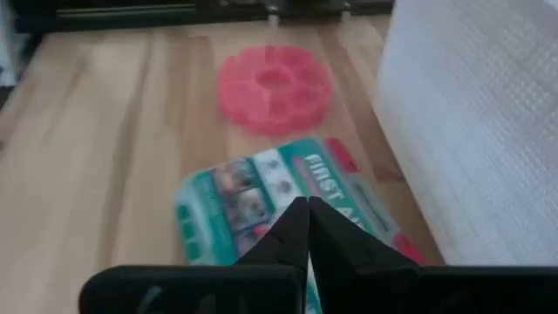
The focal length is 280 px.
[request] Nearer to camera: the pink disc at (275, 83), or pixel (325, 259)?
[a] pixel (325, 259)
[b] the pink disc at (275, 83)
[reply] [a] pixel (325, 259)
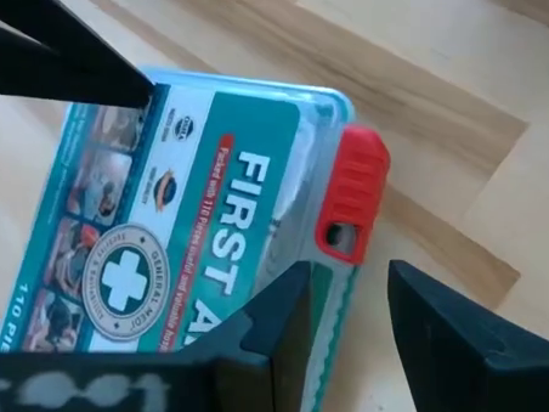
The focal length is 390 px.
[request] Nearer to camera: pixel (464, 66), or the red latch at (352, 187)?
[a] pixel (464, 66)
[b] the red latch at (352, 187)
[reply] [b] the red latch at (352, 187)
